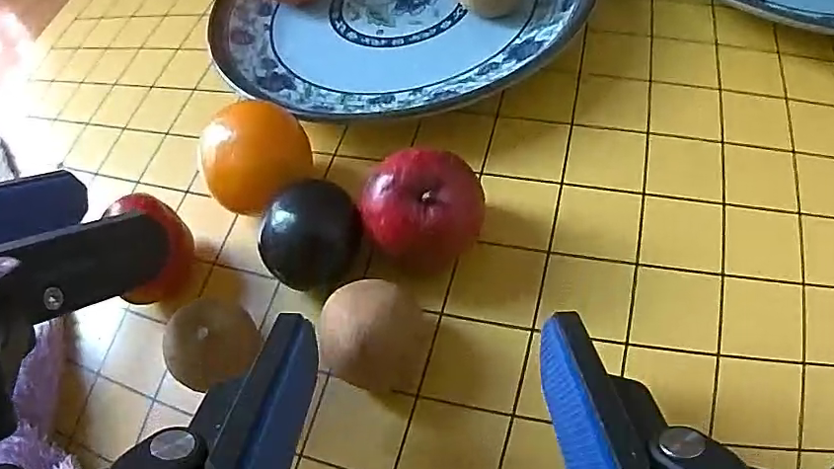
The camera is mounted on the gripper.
For the red apple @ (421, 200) to get to the yellow grid board @ (795, 232), it must be dragged across the image to the right.
Since the small dark round fruit @ (312, 232) won't move, the yellow grid board @ (795, 232) must go to the left in the image to meet it.
